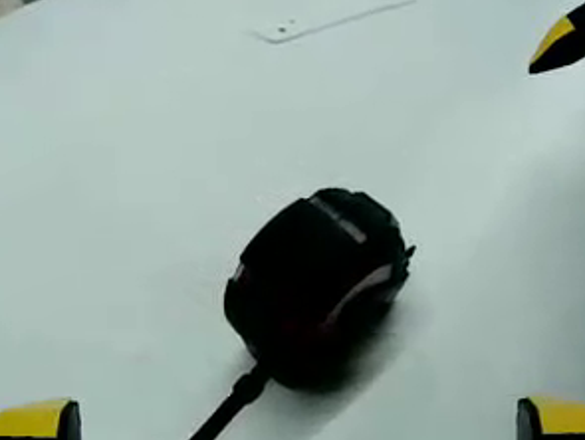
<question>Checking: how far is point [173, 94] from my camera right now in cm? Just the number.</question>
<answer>38.4</answer>
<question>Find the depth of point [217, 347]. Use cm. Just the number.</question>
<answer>21.7</answer>
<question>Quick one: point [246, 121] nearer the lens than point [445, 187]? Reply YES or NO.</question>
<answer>NO</answer>
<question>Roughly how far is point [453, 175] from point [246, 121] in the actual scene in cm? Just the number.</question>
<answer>17.6</answer>
